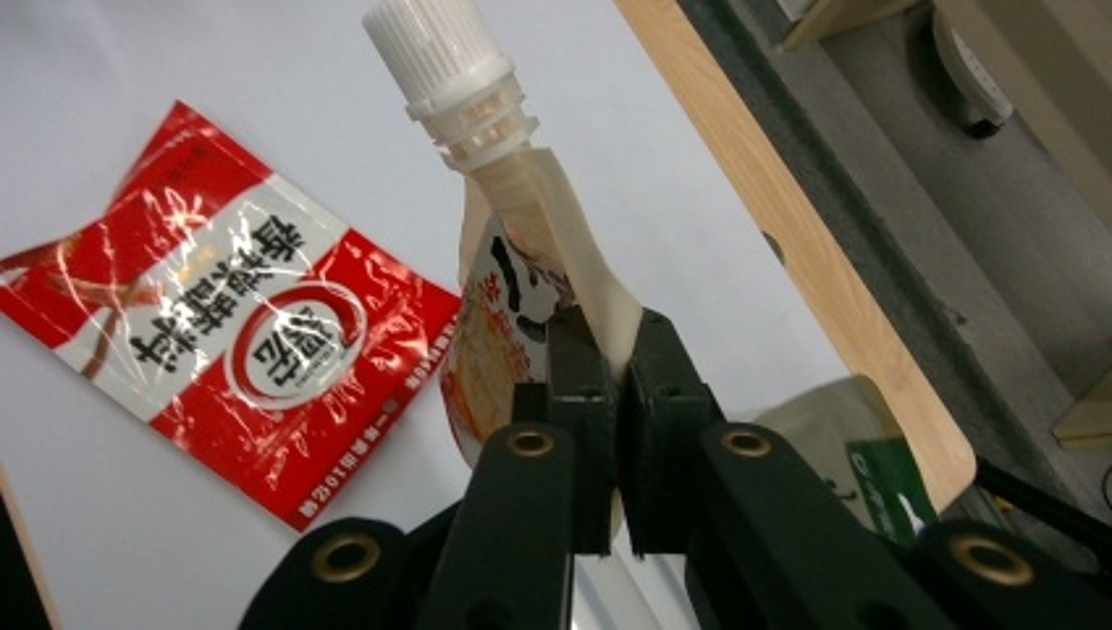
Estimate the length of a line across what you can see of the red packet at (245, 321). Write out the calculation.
Physical span ≈ 18.9 cm
Edge pixels: (102, 219), (390, 424)
Span in the image = √((390 - 102)² + (424 - 219)²) = 354 px
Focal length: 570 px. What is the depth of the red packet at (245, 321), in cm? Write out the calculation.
Distance = focal length × physical span / span in the image = 570 × 18.9 / 354 = 30.4 cm
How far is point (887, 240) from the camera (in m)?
1.36
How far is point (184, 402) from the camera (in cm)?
30.1
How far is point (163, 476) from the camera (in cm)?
29.4
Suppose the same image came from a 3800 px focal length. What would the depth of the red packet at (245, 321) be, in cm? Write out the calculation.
Distance = focal length × physical span / span in the image = 3800 × 18.9 / 354 = 202.9 cm
